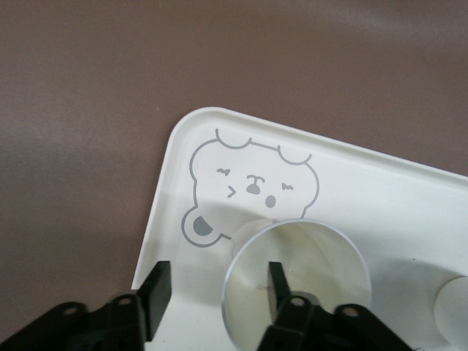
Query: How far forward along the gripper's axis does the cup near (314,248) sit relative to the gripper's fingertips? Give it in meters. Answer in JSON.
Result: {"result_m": 0.044}
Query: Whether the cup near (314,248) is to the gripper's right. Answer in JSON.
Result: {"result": true}
